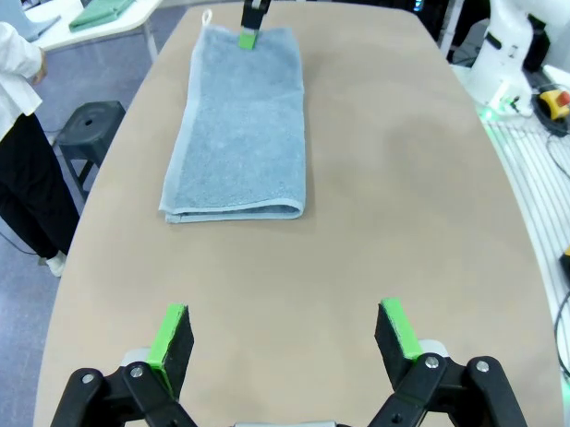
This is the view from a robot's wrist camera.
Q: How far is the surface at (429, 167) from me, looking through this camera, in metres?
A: The camera is 0.431 metres from the surface at (429, 167).
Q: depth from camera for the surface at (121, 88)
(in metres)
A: About 2.017 metres from the camera.
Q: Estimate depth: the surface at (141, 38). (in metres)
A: 2.425 metres.
